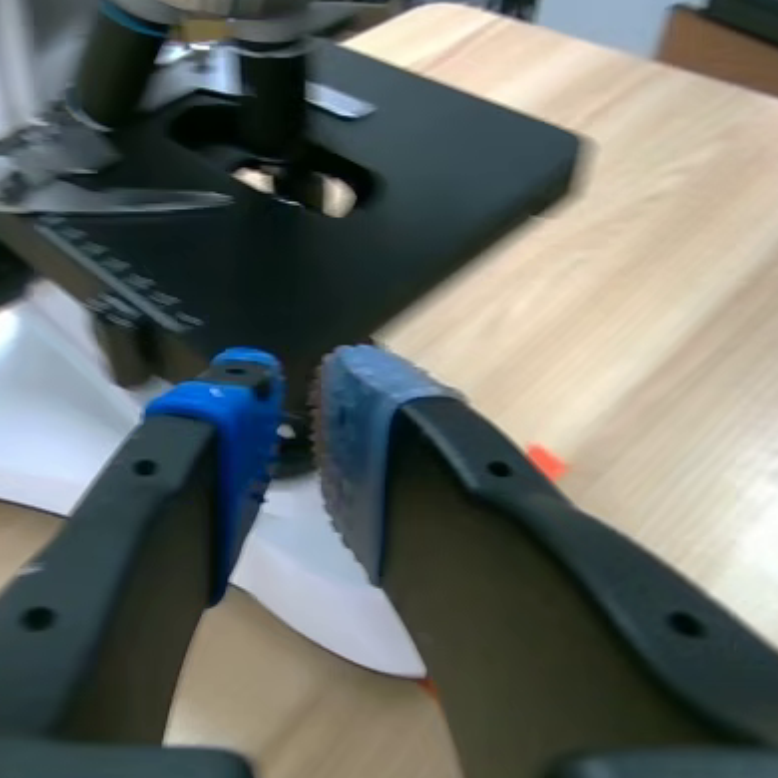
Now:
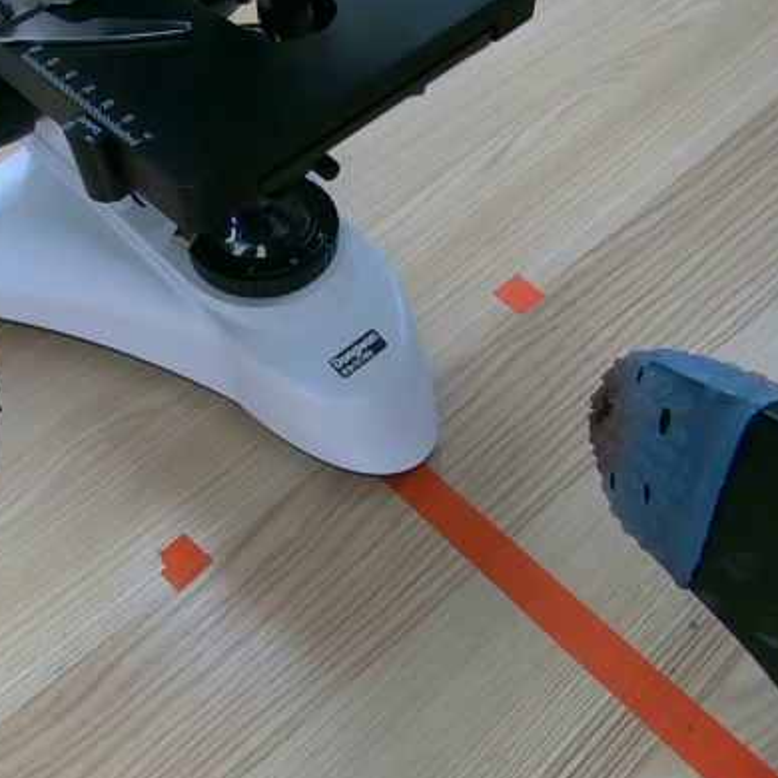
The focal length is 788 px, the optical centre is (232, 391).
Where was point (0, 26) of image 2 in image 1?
[15, 196]
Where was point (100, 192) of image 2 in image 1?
[125, 377]
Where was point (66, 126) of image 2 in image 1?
[91, 305]
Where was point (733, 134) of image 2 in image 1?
[727, 299]
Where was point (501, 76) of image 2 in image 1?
hidden
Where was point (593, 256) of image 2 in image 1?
[611, 423]
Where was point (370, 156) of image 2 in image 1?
hidden
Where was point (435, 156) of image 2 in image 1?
[435, 320]
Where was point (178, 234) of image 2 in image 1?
hidden
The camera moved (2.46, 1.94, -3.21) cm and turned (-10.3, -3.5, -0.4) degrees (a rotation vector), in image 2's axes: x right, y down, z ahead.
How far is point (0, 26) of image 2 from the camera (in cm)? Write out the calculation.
In image 1: (15, 196)
Lens distortion: small
With the camera's turn undone = (15, 196) rotated by (10.3, 3.5, 0.4) degrees = (56, 40)
Shift in x = 56 - 0 = 56 px
Pixels from centre = 56 - 232 = -176 px
Depth = (focal length × move right - pixels from centre × move ahead) / shift = (788 × 2.46 - (-176) × (-3.21)) / 56 = (1938.48 - 564.96) / 56 = 1373.52 / 56 = 24.5 cm
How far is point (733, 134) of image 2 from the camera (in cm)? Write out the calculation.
In image 1: (727, 299)
Lens distortion: small
With the camera's turn undone = (727, 299) rotated by (10.3, 3.5, 0.4) degrees = (820, 147)
Shift in x = 820 - 733 = 87 px
Pixels from centre = 820 - 232 = 588 px
Depth = (focal length × move right - pixels from centre × move ahead) / shift = (788 × 2.46 - 588 × (-3.21)) / 87 = (1938.48 - (-1887.48)) / 87 = 3825.96 / 87 = 44.0 cm
